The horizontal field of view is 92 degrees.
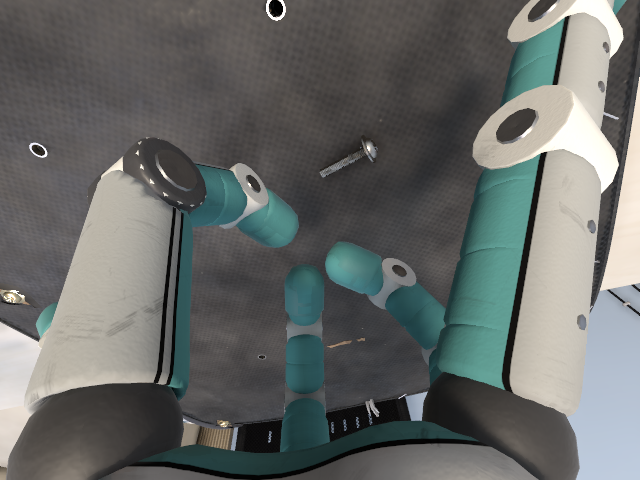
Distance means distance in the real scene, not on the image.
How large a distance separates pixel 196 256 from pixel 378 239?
13.7cm

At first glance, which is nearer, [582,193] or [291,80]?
[582,193]

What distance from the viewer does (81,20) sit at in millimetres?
143

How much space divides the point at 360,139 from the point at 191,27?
100mm

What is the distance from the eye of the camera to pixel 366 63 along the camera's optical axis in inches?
6.21

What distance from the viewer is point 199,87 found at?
162 millimetres

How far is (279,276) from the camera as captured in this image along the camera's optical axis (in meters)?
0.25

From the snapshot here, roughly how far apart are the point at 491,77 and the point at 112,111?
0.20 metres

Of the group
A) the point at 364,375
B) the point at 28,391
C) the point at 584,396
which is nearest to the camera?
the point at 28,391

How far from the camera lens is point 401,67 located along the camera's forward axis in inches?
6.28

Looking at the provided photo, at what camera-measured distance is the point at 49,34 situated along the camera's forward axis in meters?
0.14

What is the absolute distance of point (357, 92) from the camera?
0.17 m

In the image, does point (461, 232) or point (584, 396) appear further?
point (584, 396)

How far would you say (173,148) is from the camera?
0.235ft

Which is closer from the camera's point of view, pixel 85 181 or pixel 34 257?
pixel 85 181

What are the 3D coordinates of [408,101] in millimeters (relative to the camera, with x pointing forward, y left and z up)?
(170, -48, 76)

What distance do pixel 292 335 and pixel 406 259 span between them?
0.434 feet

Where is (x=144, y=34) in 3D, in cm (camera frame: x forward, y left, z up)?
(14.7, 8.3, 9.7)

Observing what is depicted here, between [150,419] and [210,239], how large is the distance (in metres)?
0.19

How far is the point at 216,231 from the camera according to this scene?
8.63 inches

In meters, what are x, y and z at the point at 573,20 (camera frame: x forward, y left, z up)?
(0.060, -0.049, 0.043)

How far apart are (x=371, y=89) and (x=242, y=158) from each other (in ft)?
0.27

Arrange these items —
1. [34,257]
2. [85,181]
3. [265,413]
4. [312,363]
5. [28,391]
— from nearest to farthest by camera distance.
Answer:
1. [28,391]
2. [312,363]
3. [85,181]
4. [34,257]
5. [265,413]
